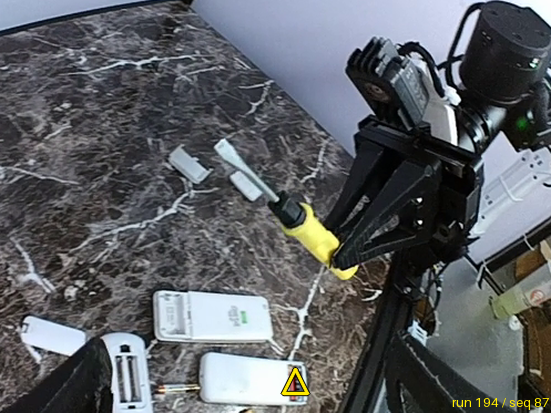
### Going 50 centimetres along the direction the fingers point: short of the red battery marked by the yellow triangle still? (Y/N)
N

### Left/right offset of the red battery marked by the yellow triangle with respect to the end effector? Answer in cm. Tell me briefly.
Should be 5.9 centimetres right.

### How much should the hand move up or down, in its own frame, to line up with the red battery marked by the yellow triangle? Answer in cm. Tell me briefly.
A correction of 30.3 centimetres down.

